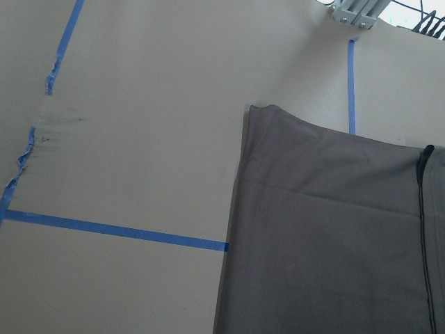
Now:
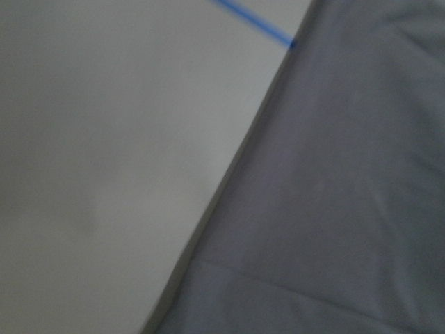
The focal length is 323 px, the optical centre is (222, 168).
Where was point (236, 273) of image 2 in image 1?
out of view
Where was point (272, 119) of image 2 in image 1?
[228, 317]
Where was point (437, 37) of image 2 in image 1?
[342, 179]
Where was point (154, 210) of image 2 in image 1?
out of view
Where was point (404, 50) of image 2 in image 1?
[318, 205]
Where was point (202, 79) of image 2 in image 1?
[164, 309]
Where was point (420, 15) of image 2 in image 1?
[322, 169]
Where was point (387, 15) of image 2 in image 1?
[295, 183]
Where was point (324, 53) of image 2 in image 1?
[254, 240]
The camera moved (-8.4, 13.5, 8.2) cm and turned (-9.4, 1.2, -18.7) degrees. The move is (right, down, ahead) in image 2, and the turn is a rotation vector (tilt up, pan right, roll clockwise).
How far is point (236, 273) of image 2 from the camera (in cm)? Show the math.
Same point in image 1: out of view, so can't triangulate
Depth by eye ≈ 25.6 cm
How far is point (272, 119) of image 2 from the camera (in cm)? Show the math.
Same point in image 1: (228, 317)
Lens distortion: small
With the camera's turn undone = (228, 317) rotated by (9.4, -1.2, 18.7) degrees = (184, 251)
Disparity in y = 251 − 119 = 132 px
Pixels from centre = 251 − 168 = 83 px
Depth = (focal length × move down − pixels from centre × move ahead) ÷ disparity = (323 × 13.5 − 83 × 8.2) ÷ 132 = (4360.5 − 680.6) ÷ 132 = 3679.9 ÷ 132 = 27.9 cm
